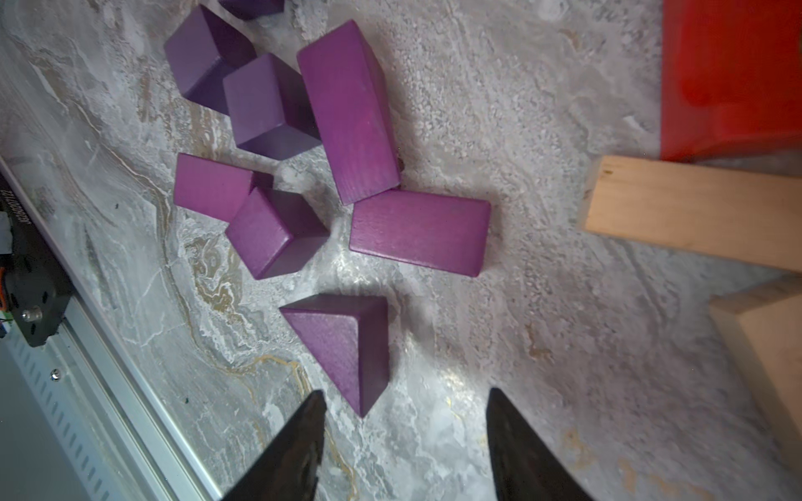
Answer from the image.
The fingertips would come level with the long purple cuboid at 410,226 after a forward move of 2 inches.
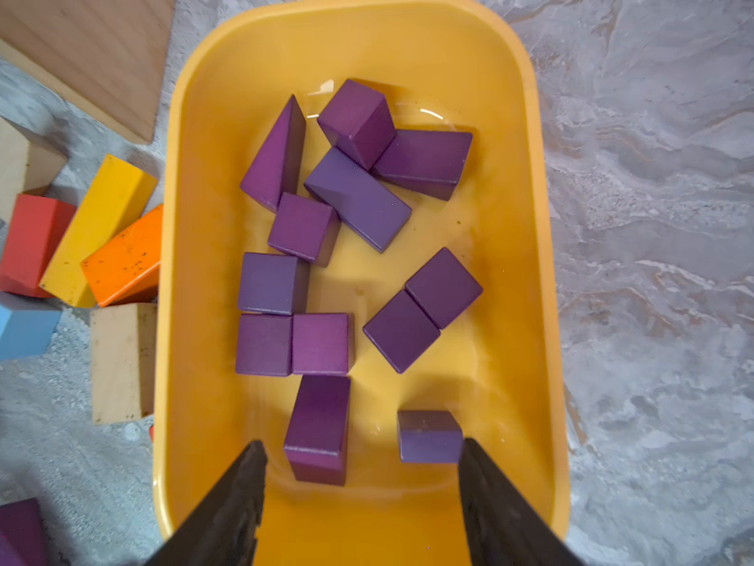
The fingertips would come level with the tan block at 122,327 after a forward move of 3 inches.
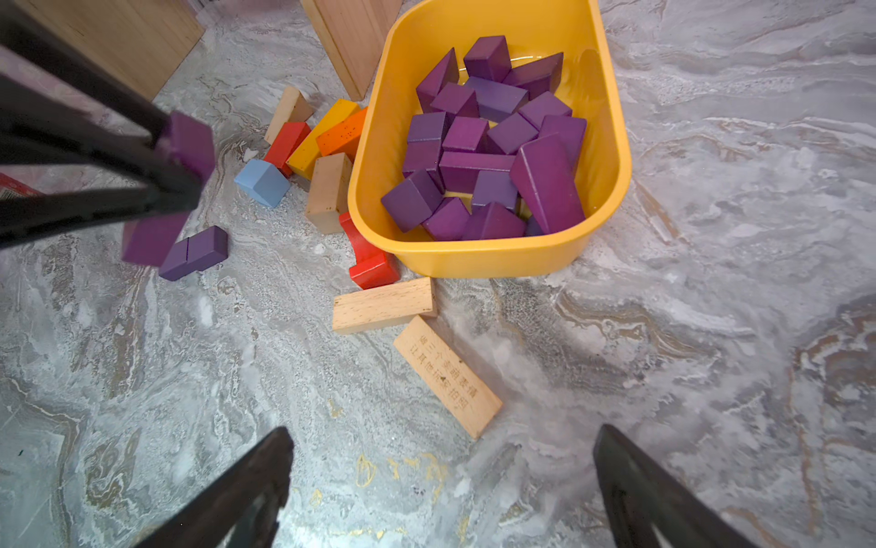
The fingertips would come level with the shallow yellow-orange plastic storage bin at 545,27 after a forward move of 11 inches.
